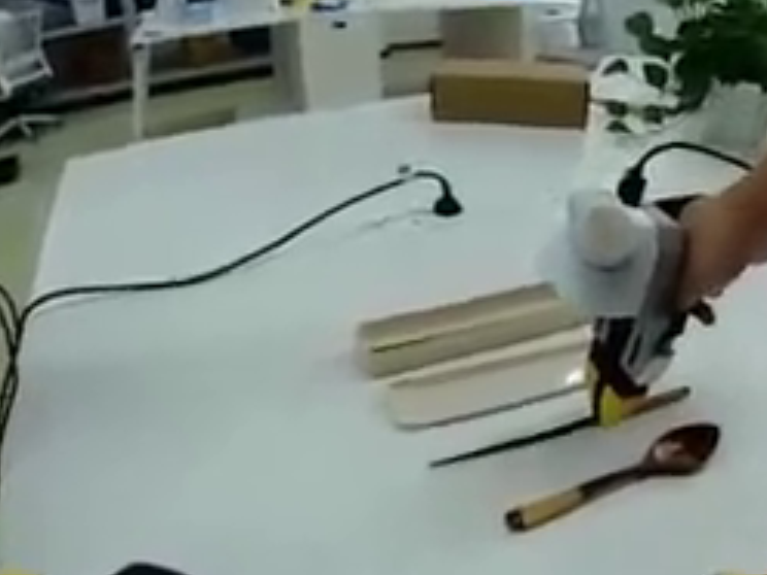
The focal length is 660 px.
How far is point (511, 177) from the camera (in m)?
0.91
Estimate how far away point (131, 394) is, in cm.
55.8
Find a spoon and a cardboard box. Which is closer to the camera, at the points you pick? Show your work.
Spoon: pixel (688, 446), depth ~ 44.9 cm
Cardboard box: pixel (536, 94), depth ~ 110.5 cm
Depths: 44.9 < 110.5
Answer: spoon
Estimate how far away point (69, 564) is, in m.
0.40
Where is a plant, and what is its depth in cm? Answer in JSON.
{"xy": [749, 29], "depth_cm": 97.3}
